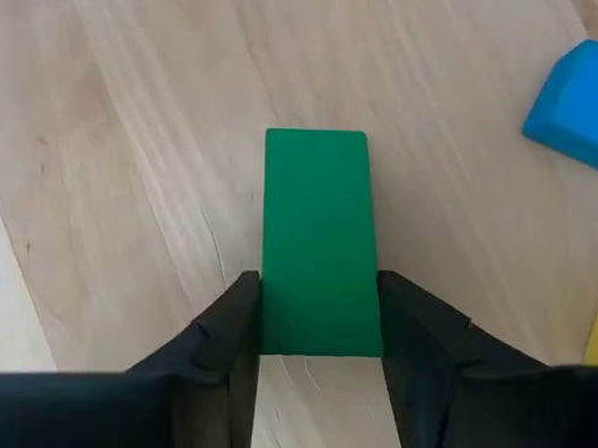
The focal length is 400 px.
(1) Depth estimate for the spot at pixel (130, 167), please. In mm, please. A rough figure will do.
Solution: 120 millimeters.
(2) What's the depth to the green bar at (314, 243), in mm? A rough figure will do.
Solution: 101 millimeters.
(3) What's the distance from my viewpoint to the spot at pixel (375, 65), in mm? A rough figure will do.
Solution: 120 millimeters.
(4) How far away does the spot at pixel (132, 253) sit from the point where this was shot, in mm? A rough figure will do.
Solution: 119 millimeters.
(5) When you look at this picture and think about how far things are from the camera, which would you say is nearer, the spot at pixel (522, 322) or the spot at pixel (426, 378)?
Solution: The spot at pixel (426, 378).
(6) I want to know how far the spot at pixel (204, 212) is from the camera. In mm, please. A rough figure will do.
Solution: 119 millimeters.
